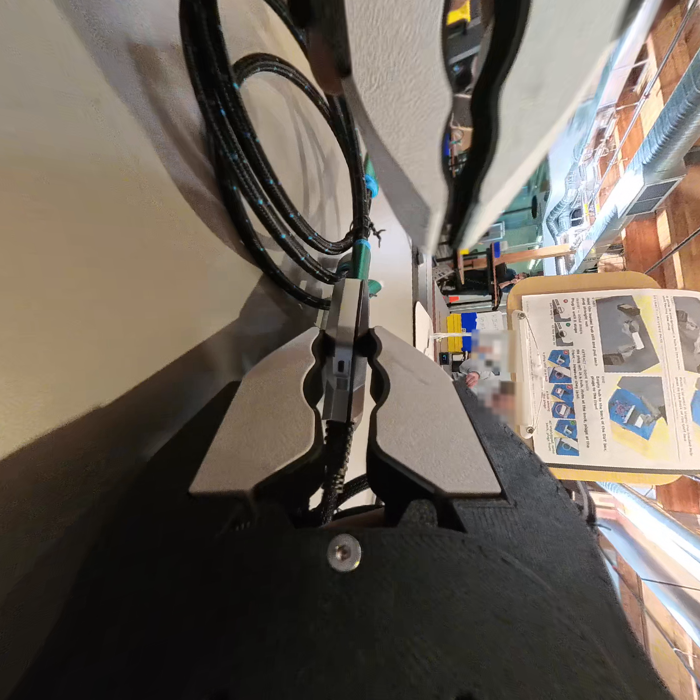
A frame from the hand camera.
Of the grey hub at pixel (342, 363) and the surface at (694, 684), the more remote from the camera is the surface at (694, 684).
Of the surface at (412, 284) and the surface at (650, 247), the more remote from the camera is the surface at (650, 247).
Of the surface at (406, 345) and the surface at (646, 247), the more remote from the camera is the surface at (646, 247).
Of the surface at (222, 97) and the surface at (545, 575), the more remote from the camera is the surface at (222, 97).
The grey hub at pixel (342, 363) lies at a distance from the surface at (646, 247) of about 257.8 inches.
